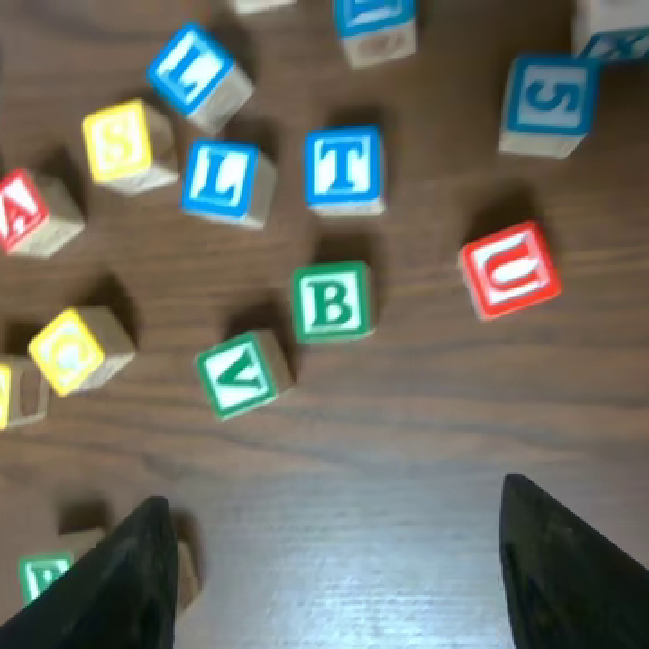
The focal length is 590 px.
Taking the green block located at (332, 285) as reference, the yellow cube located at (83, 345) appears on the left side in the photo.
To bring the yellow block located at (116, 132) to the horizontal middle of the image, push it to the right.
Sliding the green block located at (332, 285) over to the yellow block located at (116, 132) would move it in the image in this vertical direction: up.
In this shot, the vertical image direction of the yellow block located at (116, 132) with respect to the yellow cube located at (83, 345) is up.
